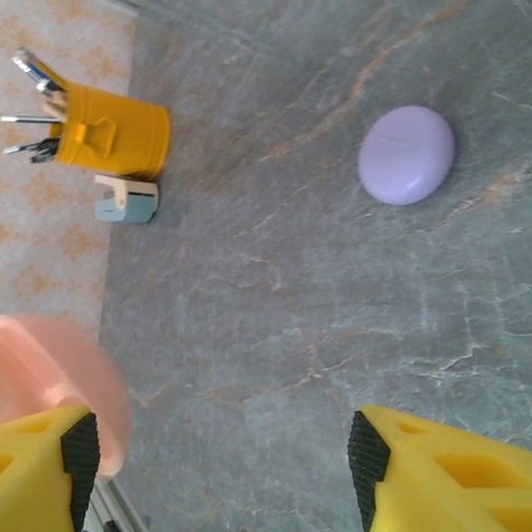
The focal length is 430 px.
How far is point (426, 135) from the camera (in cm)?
20.2
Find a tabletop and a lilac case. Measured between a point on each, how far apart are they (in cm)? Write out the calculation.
Tabletop: pixel (306, 277), depth ≈ 28.9 cm
Lilac case: pixel (406, 154), depth ≈ 20.9 cm
Gap in the image plane ≈ 7.1 cm
Depth gap = 28.9 - 20.9 = 8.0 cm
Straight-line distance = √(gap in the image plane² + depth gap²) = √(7.1² + 8.0²) = 10.7 cm
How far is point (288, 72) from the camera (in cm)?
32.3
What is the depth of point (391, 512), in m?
0.07
